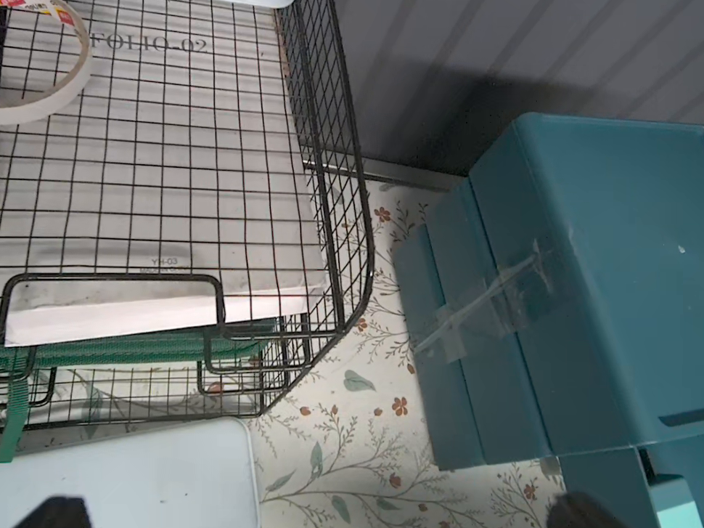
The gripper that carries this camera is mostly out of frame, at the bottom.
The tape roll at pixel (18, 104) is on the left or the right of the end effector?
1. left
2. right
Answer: 1
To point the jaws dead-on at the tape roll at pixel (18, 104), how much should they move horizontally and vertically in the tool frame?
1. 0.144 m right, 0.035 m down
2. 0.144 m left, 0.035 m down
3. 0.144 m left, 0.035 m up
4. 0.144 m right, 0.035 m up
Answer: 3
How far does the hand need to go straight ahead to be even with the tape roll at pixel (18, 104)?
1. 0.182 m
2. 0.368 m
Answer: 1
